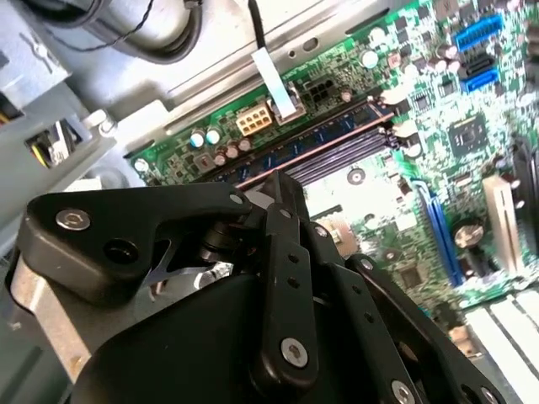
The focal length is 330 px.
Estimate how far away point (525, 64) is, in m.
0.186
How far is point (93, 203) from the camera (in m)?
0.076
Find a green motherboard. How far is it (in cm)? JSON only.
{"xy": [453, 55], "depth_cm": 17.4}
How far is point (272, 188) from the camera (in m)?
0.144
